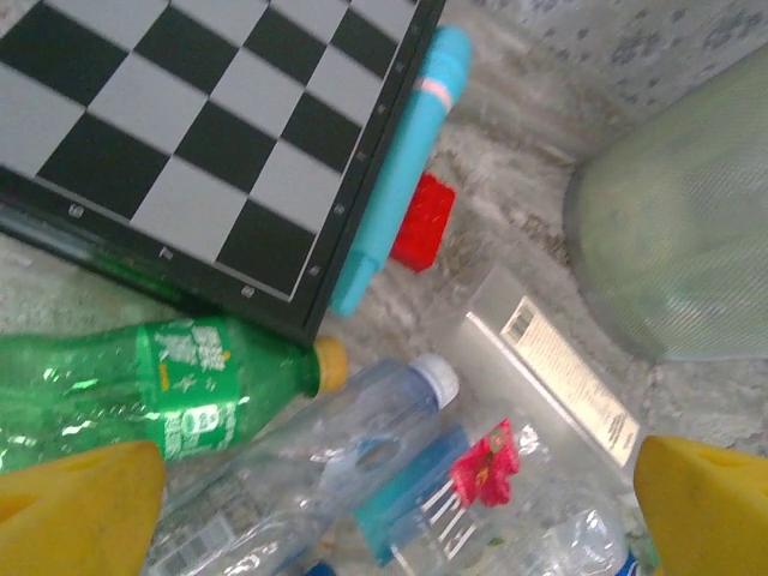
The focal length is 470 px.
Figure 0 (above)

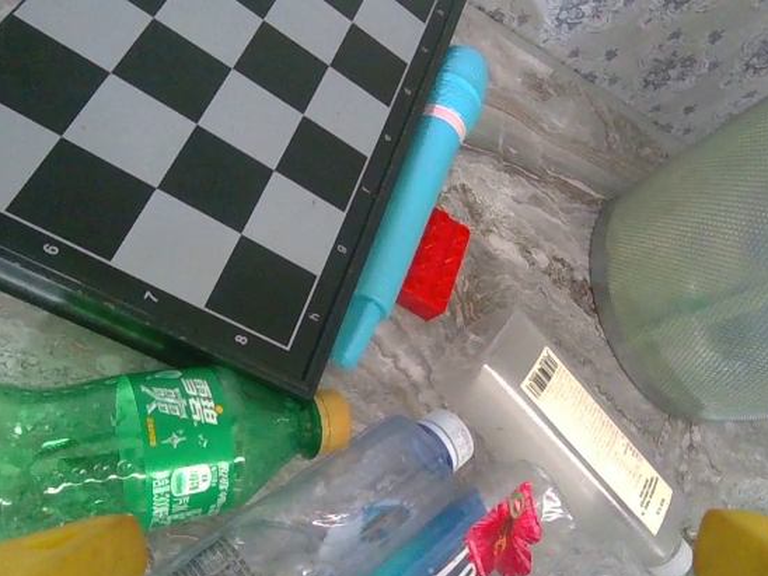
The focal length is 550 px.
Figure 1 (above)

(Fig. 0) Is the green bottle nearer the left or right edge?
Left.
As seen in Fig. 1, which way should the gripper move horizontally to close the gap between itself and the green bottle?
Left.
